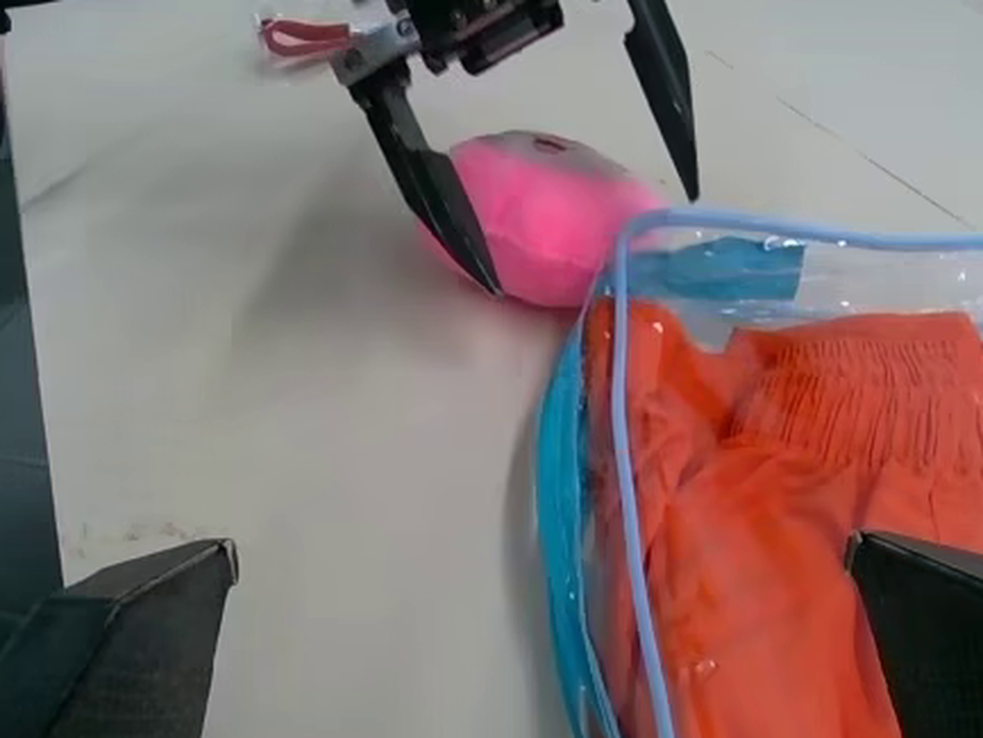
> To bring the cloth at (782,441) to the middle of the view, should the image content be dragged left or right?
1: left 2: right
1
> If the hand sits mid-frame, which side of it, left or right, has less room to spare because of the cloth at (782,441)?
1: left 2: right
2
